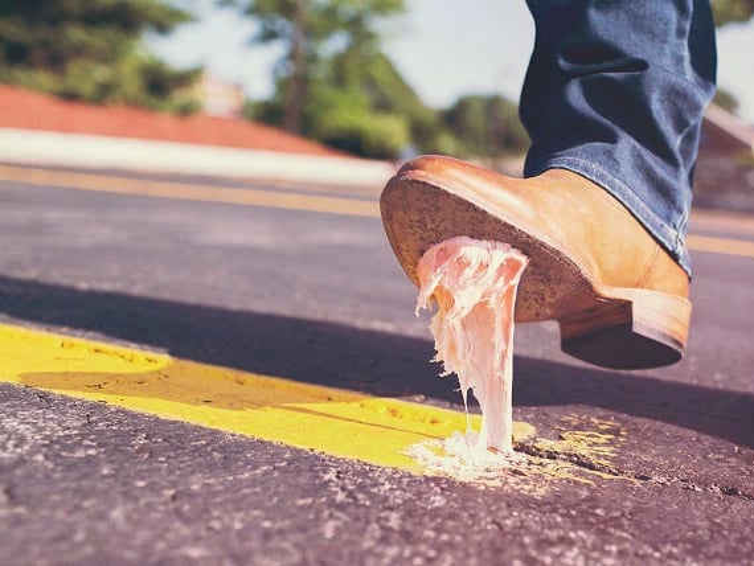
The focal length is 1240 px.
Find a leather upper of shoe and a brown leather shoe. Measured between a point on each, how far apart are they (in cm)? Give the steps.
Leather upper of shoe: pixel (565, 222), depth ~ 85.6 cm
Brown leather shoe: pixel (558, 249), depth ~ 83.4 cm
Gap in the image plane ~ 2.0 cm
Depth gap = 85.6 - 83.4 = 2.2 cm
Straight-line distance = sqrt(gap in the image plane**2 + depth gap**2) = sqrt(2.0**2 + 2.2**2) = 3.0 cm
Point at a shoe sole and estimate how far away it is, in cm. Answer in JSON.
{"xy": [544, 277], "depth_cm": 85.4}
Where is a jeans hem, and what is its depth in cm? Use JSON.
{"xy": [623, 197], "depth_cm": 94.0}
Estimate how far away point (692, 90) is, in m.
1.005
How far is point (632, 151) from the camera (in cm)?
97.0
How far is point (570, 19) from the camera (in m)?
0.992
